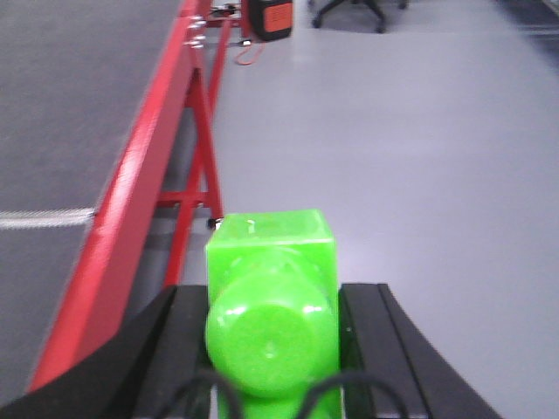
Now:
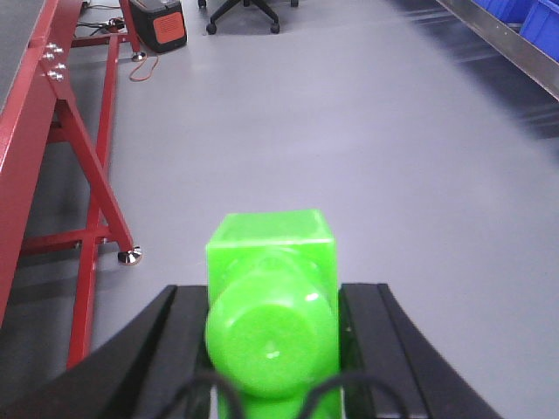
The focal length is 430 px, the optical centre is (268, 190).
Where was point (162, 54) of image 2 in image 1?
[267, 42]
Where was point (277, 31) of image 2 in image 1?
[382, 31]
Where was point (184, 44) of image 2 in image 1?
[289, 35]
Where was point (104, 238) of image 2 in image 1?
[200, 203]
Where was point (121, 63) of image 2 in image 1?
[230, 46]
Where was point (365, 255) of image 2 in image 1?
[442, 259]
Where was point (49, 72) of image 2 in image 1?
[192, 41]
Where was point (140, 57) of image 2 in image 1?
[247, 42]
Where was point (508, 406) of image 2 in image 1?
out of view
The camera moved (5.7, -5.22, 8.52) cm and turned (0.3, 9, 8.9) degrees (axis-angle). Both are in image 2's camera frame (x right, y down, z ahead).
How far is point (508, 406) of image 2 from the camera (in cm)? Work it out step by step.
Match in image 1: out of view, so can't triangulate
Estimated depth ≈ 111.5 cm
